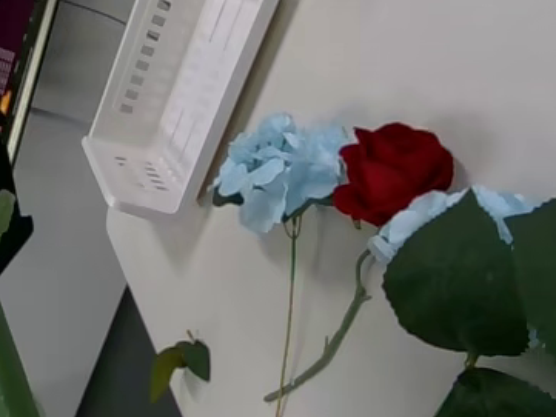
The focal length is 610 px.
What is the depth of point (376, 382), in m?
0.476
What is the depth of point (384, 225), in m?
0.453
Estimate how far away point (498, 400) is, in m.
0.336
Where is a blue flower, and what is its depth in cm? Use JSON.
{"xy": [279, 170], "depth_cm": 51.3}
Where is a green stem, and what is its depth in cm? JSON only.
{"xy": [330, 346], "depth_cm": 53.2}
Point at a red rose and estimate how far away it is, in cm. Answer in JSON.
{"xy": [384, 173], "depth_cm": 44.0}
